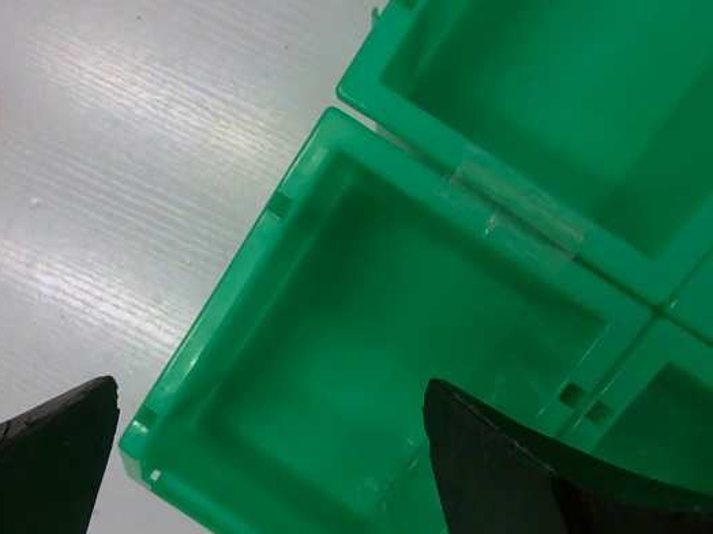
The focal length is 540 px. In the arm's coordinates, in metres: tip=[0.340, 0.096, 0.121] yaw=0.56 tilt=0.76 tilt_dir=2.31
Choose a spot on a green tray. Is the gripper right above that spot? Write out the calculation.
Green tray: pixel (229, 279)
Going straight down, the gripper lands at: (317, 334)
Error right in the image ≈ -0.019 m
Error up in the image ≈ 0.030 m
Image right, in the arm's axes = (cos(yaw), sin(yaw)) = (cos(0.56), sin(0.56)) = (0.847, 0.531)
Image up, in the arm's axes = (-sin(yaw), cos(yaw)) = (-0.531, 0.847)
Move = error right · image right + error up · image up = -0.019 · (0.847, 0.531) + 0.030 · (-0.531, 0.847) = (-0.032, 0.015) m
New position = tip + move = (0.340, 0.096) + (-0.032, 0.015) = (0.308, 0.111) m
Length of the move = √((-0.032)² + 0.015²) = 0.035 m
Lined up (within 0.02 m)? 0.035 ≥ 0.02, so no
